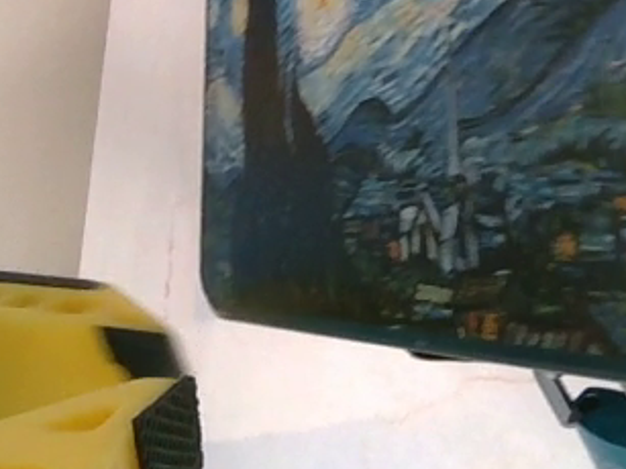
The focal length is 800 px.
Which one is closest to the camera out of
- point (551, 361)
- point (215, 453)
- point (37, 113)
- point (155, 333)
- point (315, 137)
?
point (551, 361)

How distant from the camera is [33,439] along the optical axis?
81 millimetres

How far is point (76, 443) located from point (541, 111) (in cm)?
6.1

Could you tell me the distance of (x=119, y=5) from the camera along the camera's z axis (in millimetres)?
577

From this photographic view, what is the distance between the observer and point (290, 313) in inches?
5.98

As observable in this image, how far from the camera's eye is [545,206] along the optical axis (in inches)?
3.68

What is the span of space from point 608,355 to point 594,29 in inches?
1.43

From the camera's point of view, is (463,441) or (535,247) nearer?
(535,247)

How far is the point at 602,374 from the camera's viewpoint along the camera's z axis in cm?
8.6

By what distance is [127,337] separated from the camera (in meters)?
0.174

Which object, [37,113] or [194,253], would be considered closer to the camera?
[194,253]

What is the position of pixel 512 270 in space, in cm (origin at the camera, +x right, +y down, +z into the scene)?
(2.5, 0.4, 9.8)

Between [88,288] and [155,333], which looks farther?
[88,288]

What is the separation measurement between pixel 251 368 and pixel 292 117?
216 millimetres

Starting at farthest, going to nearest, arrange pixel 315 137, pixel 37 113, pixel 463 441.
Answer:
pixel 37 113, pixel 463 441, pixel 315 137

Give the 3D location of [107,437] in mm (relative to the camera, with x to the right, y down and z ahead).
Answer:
(-19, 19, 81)

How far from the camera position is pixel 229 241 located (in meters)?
0.179

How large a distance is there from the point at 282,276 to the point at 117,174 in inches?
16.75

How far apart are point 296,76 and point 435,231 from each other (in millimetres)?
54

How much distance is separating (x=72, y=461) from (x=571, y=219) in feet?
0.184

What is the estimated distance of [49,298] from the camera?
0.630 ft

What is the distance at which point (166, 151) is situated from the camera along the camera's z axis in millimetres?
467

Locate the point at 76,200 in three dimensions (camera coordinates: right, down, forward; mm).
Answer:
(-193, -30, 696)
